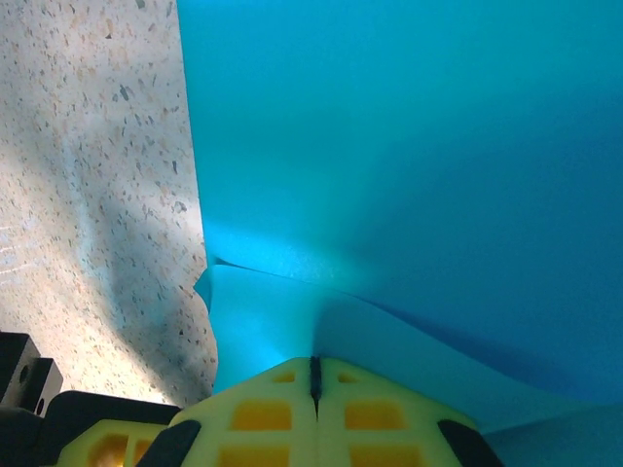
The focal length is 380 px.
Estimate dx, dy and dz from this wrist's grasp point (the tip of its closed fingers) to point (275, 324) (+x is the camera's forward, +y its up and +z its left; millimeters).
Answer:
(6, 12, 11)

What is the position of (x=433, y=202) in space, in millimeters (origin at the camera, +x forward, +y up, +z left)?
(65, 6, -20)

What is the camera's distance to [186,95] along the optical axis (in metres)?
0.096

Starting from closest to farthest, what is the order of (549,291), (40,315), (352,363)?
(549,291) < (352,363) < (40,315)

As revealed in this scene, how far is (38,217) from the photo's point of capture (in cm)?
19.5

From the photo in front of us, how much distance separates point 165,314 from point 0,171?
0.522 ft

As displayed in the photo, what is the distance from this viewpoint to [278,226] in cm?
8.9

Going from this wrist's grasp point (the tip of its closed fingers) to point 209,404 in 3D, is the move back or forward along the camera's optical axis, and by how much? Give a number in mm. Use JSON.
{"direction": "back", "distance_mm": 24}

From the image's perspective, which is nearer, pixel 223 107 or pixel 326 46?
pixel 326 46

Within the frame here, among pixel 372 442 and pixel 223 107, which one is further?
pixel 223 107

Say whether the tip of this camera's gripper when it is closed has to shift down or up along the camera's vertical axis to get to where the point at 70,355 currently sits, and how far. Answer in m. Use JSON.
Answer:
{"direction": "down", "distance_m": 0.038}

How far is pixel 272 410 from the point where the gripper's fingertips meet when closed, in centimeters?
2.4

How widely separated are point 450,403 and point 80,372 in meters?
0.235

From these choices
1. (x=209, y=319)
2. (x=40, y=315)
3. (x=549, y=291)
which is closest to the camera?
(x=549, y=291)

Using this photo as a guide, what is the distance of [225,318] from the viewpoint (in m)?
0.112

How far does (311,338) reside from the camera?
9.2 centimetres

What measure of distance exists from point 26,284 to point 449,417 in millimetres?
282

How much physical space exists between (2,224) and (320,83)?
26.6 cm

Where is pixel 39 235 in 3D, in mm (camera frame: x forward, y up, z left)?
(203, 1, 147)

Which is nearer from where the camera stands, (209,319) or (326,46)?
(326,46)

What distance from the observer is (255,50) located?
0.262 ft

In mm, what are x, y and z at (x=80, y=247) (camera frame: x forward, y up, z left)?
(171, -5, 105)

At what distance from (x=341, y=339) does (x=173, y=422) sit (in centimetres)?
3.8

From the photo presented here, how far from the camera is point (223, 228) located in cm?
10.3

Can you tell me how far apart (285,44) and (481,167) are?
0.147 ft

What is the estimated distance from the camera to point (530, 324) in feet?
0.197

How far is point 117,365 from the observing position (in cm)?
18.5
